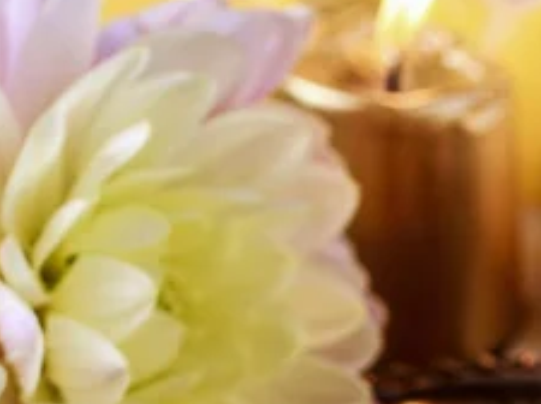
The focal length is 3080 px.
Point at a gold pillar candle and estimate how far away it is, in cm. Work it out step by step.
Position in the image: (424, 183)
Edge pixels: (369, 13), (477, 354)
Span in pixels = √((477 - 369)² + (354 - 13)²) = 358 px
Actual span ≈ 5.4 cm
Distance from the camera = focal length × actual span / span in pixels = 3080 × 5.4 / 358 = 46.5 cm
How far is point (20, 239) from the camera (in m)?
0.36
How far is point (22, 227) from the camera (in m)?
0.36
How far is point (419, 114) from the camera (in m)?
0.45
